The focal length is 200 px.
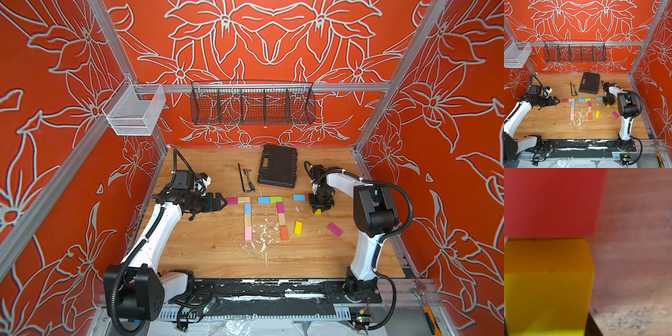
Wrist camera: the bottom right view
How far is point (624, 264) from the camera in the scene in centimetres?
8.7

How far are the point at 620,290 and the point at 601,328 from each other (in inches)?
1.09

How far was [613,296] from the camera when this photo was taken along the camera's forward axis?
9.9cm

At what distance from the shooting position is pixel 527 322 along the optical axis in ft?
0.238

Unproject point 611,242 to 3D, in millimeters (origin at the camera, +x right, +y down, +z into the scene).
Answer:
(8, -4, 78)

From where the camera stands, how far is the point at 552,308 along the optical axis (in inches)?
2.76

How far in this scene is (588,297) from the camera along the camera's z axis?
71 mm

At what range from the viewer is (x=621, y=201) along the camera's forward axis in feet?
0.223

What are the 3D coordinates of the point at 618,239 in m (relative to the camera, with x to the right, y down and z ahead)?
(0.011, -0.005, 0.078)

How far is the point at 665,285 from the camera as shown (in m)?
0.100

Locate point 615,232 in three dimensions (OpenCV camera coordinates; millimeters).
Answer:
(10, -7, 76)

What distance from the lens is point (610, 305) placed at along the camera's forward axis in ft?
0.338

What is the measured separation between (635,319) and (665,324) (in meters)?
0.018

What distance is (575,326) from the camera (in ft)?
0.260
